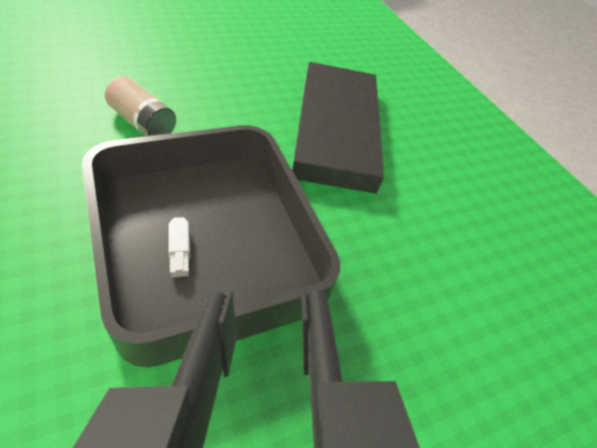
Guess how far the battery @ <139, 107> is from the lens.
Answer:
~0.341 m
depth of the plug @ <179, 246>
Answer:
~0.275 m
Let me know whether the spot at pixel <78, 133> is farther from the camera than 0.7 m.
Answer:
no
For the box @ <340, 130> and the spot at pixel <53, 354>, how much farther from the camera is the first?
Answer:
~0.145 m
